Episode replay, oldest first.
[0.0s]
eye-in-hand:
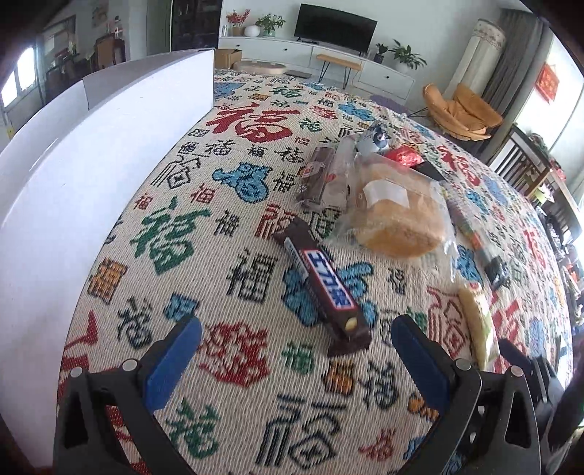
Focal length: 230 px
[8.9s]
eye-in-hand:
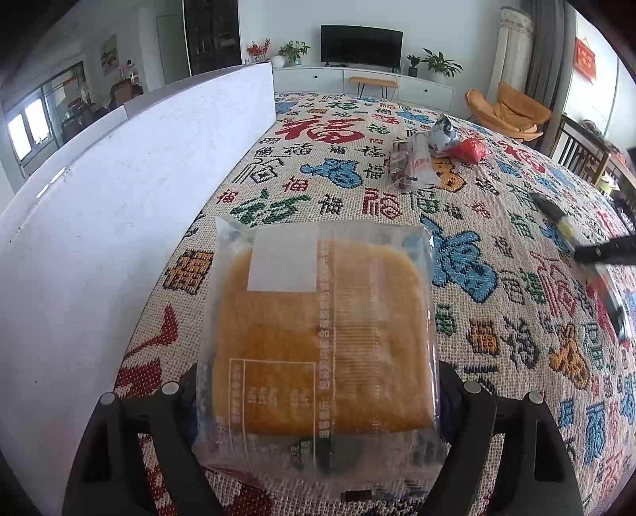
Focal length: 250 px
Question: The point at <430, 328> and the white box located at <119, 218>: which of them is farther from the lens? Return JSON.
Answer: {"result": "white box located at <119, 218>"}

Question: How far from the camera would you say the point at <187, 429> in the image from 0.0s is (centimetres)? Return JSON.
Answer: {"result_cm": 9.5}

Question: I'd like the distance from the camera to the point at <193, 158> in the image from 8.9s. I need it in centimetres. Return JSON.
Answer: {"result_cm": 15.5}

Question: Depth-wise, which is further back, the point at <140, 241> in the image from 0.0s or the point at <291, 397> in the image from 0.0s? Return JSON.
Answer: {"result": "point at <140, 241> in the image from 0.0s"}

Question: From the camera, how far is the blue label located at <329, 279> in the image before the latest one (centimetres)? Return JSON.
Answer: {"result_cm": 14.5}

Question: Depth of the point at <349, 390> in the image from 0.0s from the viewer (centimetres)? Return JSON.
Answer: {"result_cm": 12.5}

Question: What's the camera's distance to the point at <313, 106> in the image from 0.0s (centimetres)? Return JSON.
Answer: {"result_cm": 32.2}

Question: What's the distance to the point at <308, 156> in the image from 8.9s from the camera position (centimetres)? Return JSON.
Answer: {"result_cm": 23.7}

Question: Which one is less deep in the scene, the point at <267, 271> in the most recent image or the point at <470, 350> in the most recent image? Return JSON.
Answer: {"result": "point at <267, 271> in the most recent image"}

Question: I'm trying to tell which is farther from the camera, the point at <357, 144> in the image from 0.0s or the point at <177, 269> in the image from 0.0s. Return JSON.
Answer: {"result": "point at <357, 144> in the image from 0.0s"}

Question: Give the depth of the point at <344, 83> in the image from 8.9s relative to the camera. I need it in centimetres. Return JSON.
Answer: {"result_cm": 199.6}

